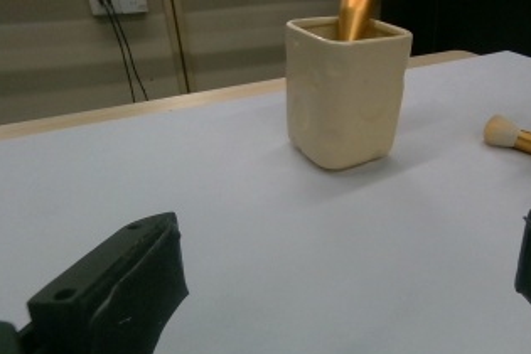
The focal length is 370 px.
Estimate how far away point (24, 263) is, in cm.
22.6
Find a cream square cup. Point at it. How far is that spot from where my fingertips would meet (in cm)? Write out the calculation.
Where the fingertips would meet: at (345, 226), depth ≈ 11.4 cm
Cream square cup: at (344, 75), depth ≈ 26.2 cm
Forward = object depth − fingertip depth = 26.2 − 11.4 = 14.8 cm
Right of the fingertips ≈ 1.2 cm
Down from the fingertips ≈ -9.9 cm
Distance = √(forward² + right² + down²) = √(14.8² + 1.2² + (-9.9)²) = 17.8 cm
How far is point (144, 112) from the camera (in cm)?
45.8
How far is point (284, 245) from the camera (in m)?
0.246
